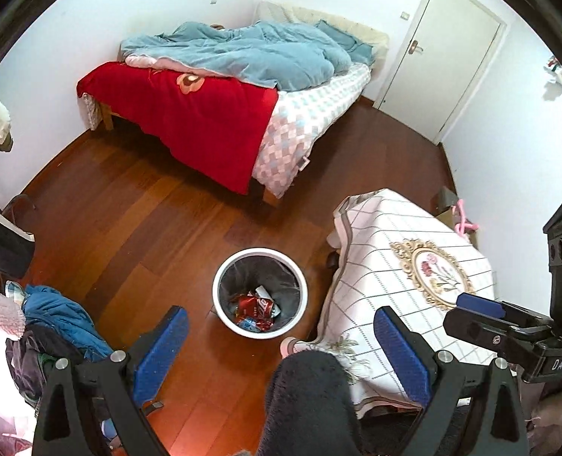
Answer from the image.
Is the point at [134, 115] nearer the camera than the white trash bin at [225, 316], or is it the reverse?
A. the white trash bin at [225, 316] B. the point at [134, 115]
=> A.
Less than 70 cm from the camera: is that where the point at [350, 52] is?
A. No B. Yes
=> A.
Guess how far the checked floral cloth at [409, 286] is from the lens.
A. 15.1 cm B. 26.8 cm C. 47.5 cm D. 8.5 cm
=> C.
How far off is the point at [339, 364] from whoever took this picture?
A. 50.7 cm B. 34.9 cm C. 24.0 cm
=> B.
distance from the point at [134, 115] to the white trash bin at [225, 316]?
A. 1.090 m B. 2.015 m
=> A.
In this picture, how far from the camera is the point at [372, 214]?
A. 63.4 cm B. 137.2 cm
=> A.
